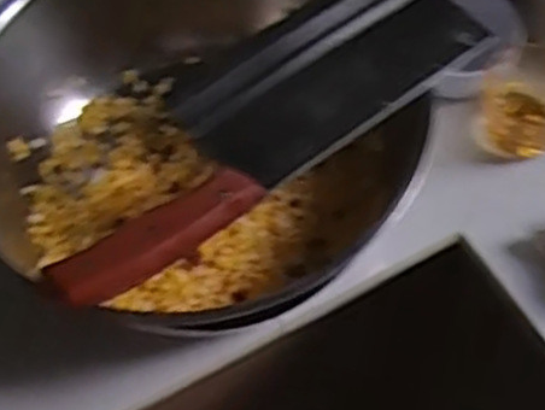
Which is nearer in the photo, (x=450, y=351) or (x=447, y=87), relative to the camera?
(x=447, y=87)

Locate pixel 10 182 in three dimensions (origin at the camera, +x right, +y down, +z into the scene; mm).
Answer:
(-183, -15, 613)

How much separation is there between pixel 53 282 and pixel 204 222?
87mm

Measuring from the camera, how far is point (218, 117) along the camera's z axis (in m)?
0.524

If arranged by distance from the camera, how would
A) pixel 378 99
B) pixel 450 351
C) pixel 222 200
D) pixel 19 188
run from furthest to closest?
pixel 450 351 > pixel 19 188 > pixel 378 99 > pixel 222 200

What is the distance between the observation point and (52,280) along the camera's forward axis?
0.469 m

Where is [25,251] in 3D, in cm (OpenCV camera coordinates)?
(-16.4, 3.1, 58.6)

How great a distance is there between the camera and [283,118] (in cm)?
53.0

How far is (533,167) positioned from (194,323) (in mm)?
279

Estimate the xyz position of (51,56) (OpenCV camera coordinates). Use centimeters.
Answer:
(-15.8, -10.6, 63.1)

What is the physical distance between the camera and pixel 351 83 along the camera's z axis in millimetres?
548

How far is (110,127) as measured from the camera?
66.6 cm

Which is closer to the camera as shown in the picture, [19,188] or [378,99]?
[378,99]

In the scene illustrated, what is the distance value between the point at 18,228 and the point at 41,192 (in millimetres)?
41

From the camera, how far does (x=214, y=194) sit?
493 millimetres

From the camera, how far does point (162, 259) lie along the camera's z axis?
0.484 meters

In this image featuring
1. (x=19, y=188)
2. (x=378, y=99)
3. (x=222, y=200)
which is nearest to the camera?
(x=222, y=200)

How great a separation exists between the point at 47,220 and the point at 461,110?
1.005 ft

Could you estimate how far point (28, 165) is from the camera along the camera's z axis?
2.087ft

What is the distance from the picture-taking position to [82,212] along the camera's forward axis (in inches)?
24.47

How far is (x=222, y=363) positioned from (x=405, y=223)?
17.2 cm

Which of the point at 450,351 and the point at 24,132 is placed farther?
the point at 450,351
